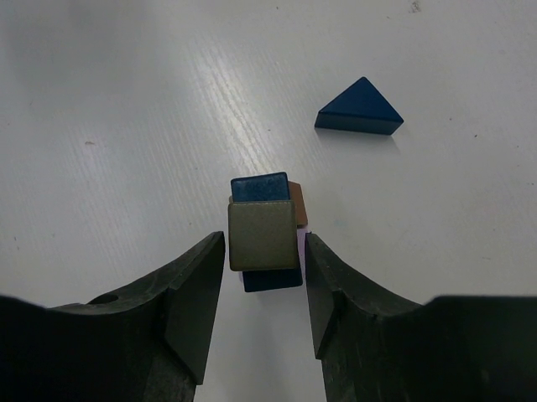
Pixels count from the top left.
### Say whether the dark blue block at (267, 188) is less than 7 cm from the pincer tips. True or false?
True.

